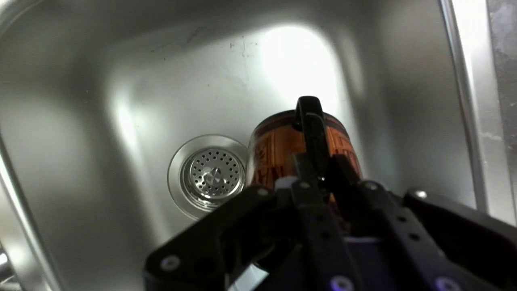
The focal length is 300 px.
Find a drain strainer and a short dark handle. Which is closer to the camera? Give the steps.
Drain strainer: pixel (209, 160), depth ≈ 36.7 cm
Short dark handle: pixel (309, 120), depth ≈ 17.5 cm
Depths: 17.5 < 36.7
Answer: short dark handle
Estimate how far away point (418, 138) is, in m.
0.351
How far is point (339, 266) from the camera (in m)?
0.074
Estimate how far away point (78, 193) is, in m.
0.290
